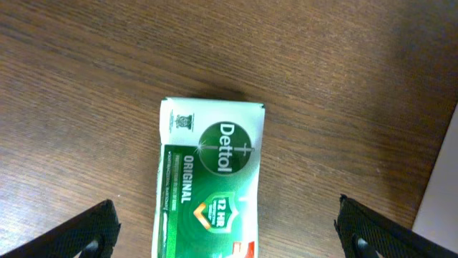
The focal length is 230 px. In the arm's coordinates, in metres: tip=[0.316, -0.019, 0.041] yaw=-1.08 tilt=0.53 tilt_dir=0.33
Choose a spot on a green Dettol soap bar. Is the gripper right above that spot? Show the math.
Green Dettol soap bar: pixel (205, 219)
Spot straight below the gripper: (223, 199)
Gap right in the picture ≈ -0.010 m
Gap up in the picture ≈ -0.010 m
Picture right, in the arm's axes = (cos(yaw), sin(yaw)) = (cos(-1.08), sin(-1.08)) = (0.471, -0.882)
Picture up, in the arm's axes = (-sin(yaw), cos(yaw)) = (0.882, 0.471)
Move = gap right × picture right + gap up × picture up = -0.010 × (0.471, -0.882) + (-0.010) × (0.882, 0.471) = (-0.014, 0.004) m
Target = tip + move = (0.316, -0.019) + (-0.014, 0.004) = (0.302, -0.015) m
Distance to move = √((-0.014)² + 0.004²) = 0.015 m
Lined up (within 0.02 m)? 0.015 < 0.02, so yes
